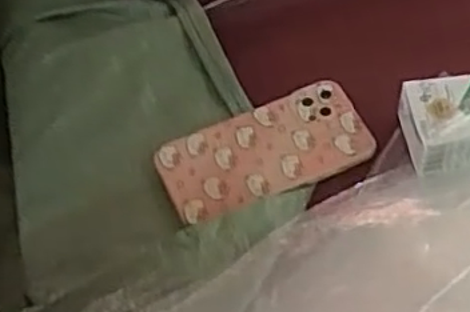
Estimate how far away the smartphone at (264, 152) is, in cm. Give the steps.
Edges: (167, 193), (359, 115)
True size parallel to the image plane ≈ 16.2 cm
Apparent size = sqrt((359 - 167)^2 + (193 - 115)^2) = 207 px
Focal length ≈ 780 px
Depth = focal length * true size / apparent size = 780 * 16.2 / 207 = 61.0 cm
